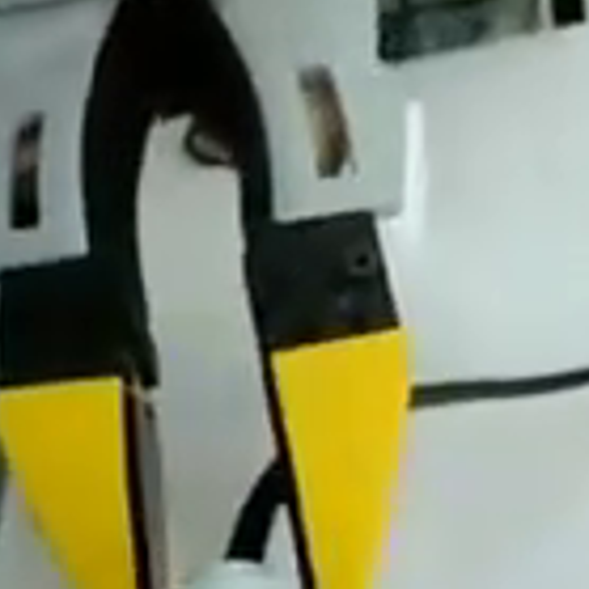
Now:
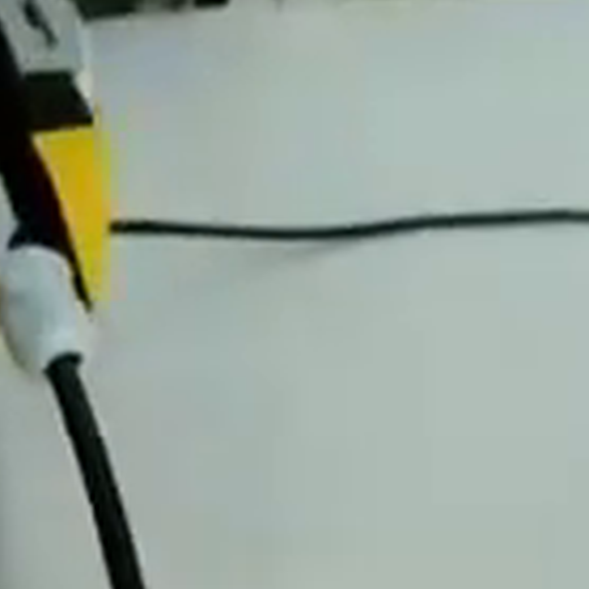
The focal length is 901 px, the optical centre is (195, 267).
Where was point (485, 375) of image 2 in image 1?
out of view
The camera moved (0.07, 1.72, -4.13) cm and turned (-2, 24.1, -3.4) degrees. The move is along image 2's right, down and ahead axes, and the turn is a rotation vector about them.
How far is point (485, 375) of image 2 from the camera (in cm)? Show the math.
In image 1: out of view, so can't triangulate
Depth ≈ 34.5 cm
